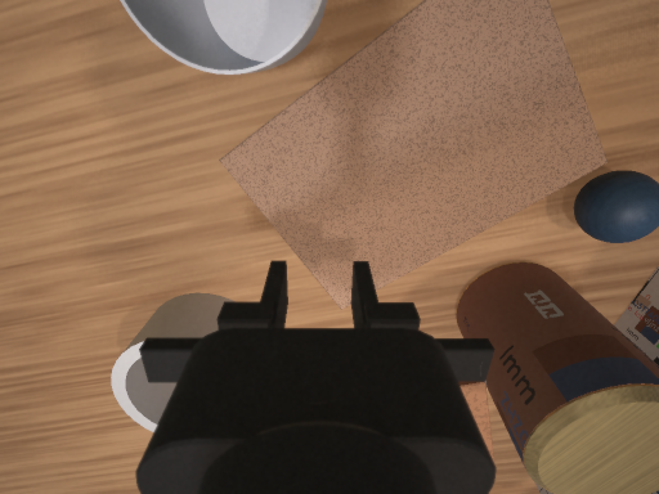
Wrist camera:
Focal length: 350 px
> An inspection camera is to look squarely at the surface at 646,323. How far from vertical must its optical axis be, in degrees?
around 90 degrees
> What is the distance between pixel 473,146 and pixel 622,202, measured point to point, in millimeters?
around 82 mm
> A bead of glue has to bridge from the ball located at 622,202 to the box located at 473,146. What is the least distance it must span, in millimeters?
around 13 mm
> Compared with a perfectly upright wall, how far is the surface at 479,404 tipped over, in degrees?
around 90 degrees
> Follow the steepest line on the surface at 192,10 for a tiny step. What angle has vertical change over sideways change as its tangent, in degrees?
around 84 degrees
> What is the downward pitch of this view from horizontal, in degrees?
around 64 degrees
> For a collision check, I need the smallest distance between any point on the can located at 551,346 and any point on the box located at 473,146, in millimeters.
around 42 mm
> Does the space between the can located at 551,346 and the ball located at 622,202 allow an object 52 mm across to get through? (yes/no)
no
